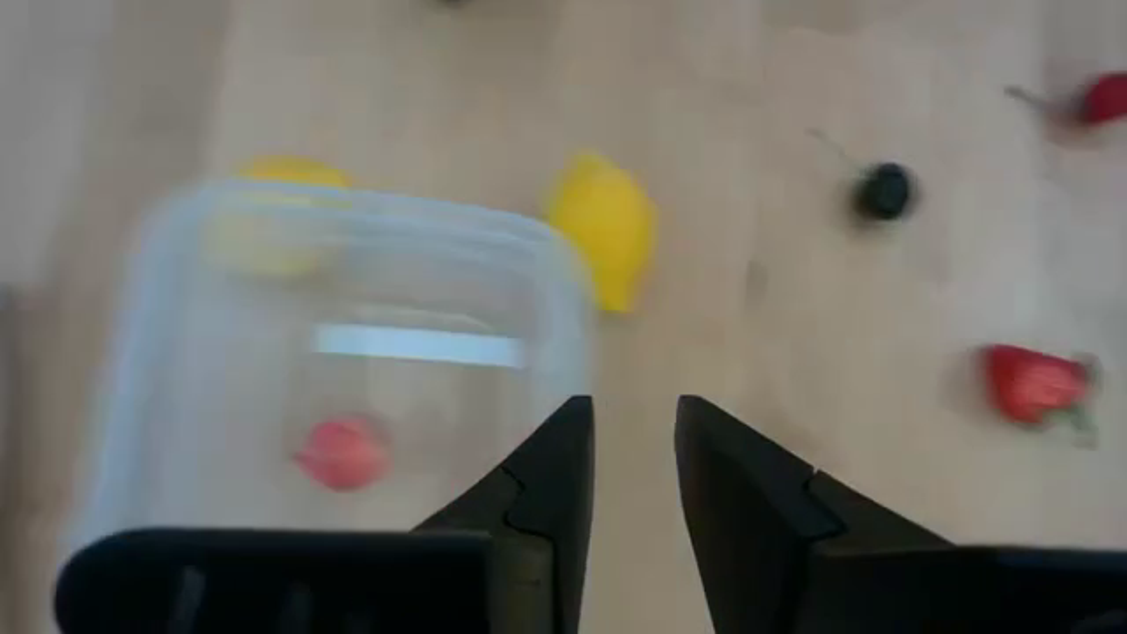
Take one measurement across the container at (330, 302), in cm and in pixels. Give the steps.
Physical size ~ 18.3 cm
Edges: (108, 367), (584, 340)
Apparent size = sqrt((584 - 108)**2 + (367 - 340)**2) = 477 px
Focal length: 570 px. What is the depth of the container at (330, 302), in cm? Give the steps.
Depth = focal length * physical size / apparent size = 570 * 18.3 / 477 = 21.9 cm
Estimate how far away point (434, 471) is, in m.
0.225
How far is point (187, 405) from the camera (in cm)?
21.6
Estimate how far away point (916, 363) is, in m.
0.256
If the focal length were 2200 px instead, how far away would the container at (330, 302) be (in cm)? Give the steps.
Depth = focal length * physical size / apparent size = 2200 * 18.3 / 477 = 84.4 cm
